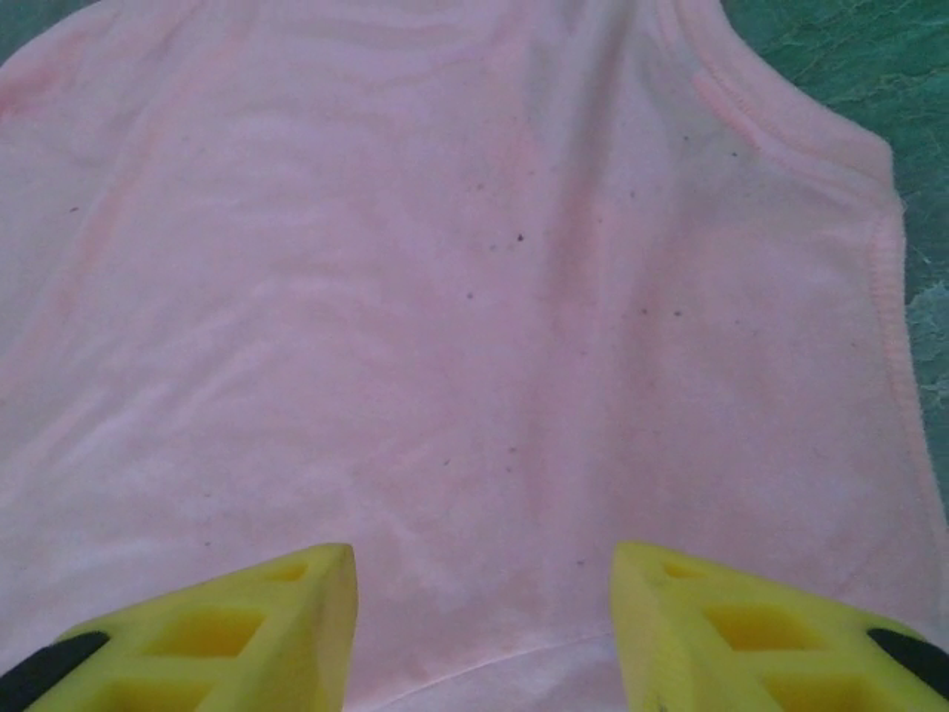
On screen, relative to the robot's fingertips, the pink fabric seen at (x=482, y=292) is higher.
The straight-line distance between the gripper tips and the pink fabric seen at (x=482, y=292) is 134 millimeters.
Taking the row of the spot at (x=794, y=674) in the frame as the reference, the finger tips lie above it.
